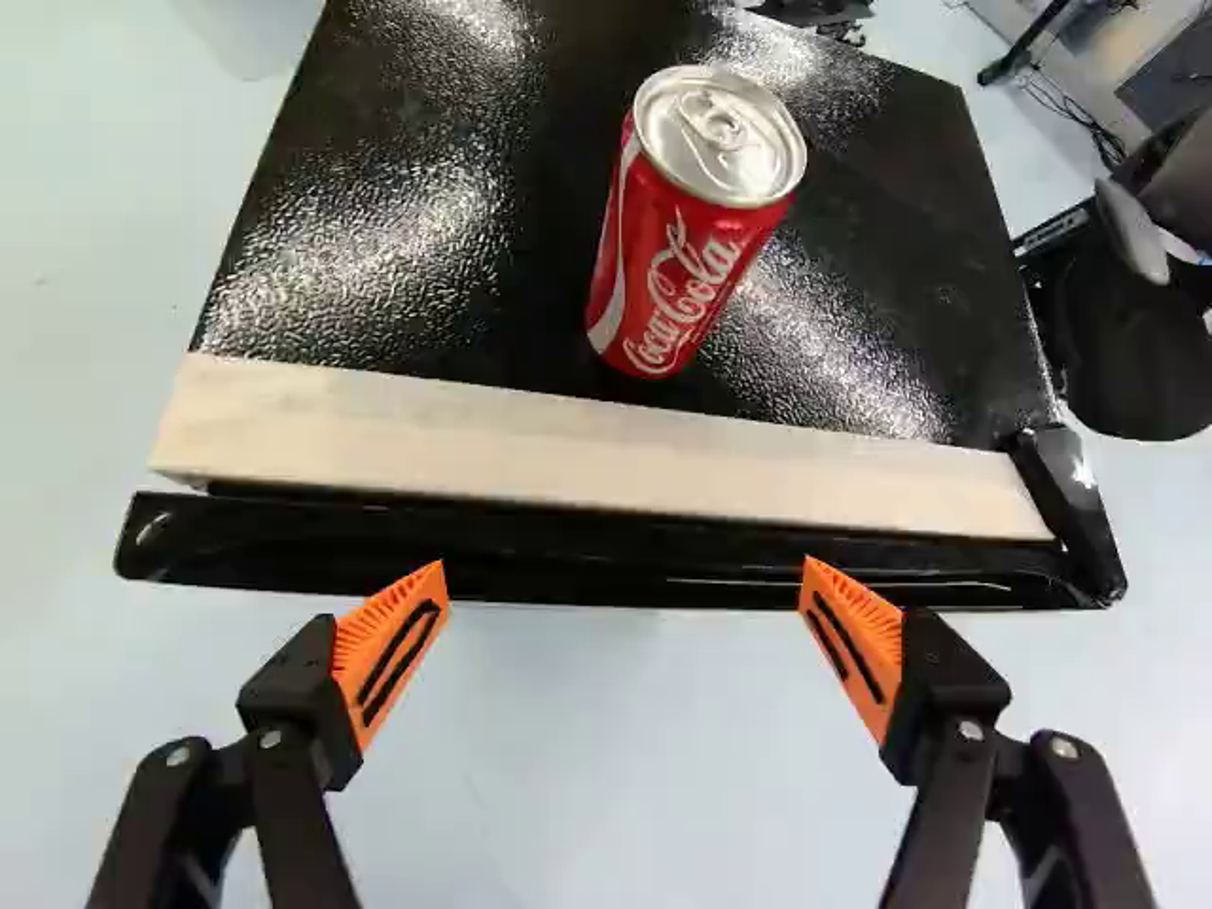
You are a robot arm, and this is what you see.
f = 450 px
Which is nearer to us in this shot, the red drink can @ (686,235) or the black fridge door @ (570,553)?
red drink can
